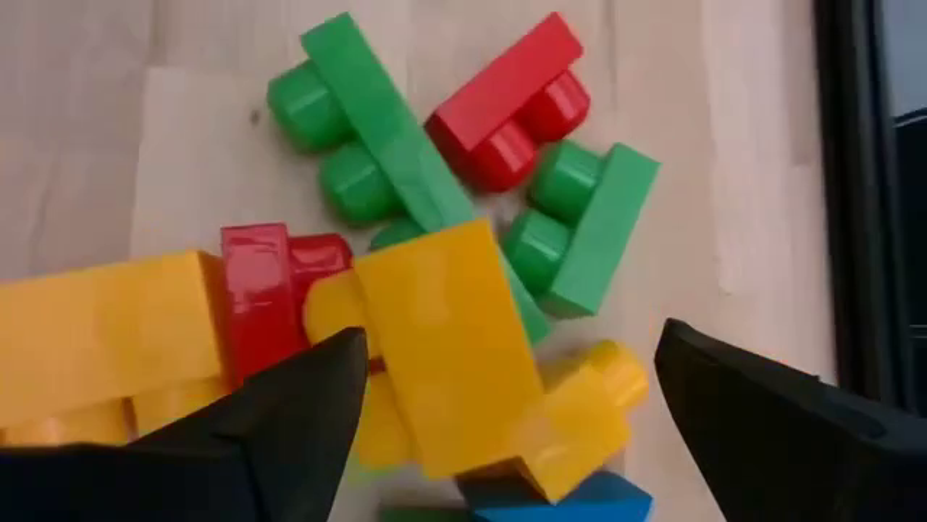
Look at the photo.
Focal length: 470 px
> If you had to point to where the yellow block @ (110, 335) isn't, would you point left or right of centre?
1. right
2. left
1
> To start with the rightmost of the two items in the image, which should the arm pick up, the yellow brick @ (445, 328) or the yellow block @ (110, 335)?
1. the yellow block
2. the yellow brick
2
